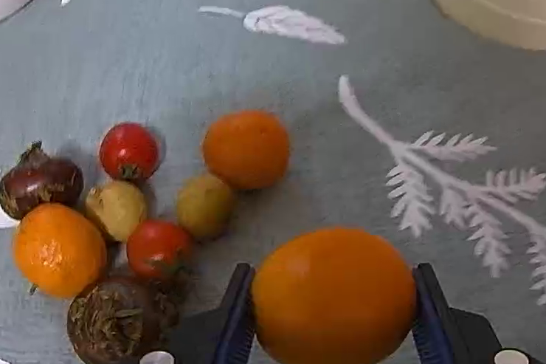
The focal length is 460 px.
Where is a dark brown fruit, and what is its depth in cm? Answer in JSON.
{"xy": [119, 317], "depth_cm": 13.7}
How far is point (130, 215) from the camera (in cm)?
17.2
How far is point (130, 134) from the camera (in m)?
0.197
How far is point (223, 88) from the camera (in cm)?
25.4
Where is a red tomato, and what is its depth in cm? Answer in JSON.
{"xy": [128, 154], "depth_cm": 19.3}
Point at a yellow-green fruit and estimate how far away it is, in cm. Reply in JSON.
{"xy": [206, 201], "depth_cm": 18.0}
